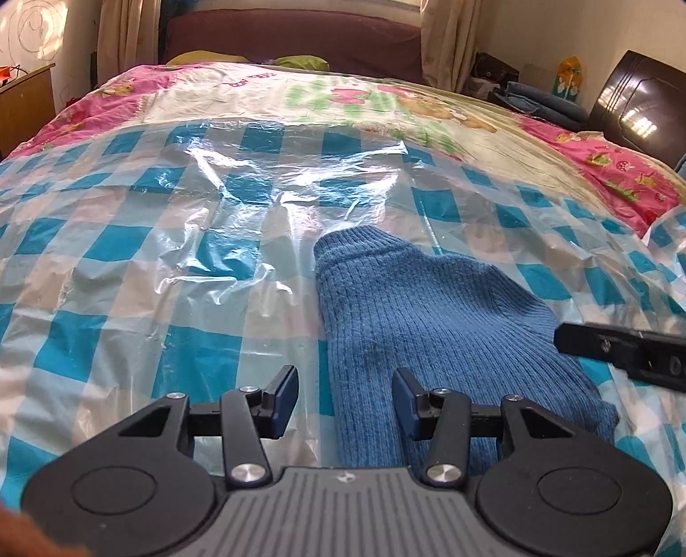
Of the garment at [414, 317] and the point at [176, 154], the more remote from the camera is the point at [176, 154].
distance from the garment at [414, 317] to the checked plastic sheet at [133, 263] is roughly 22.7 cm
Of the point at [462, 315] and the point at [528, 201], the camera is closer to the point at [462, 315].
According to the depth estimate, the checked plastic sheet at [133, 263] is 24.1 cm from the camera.
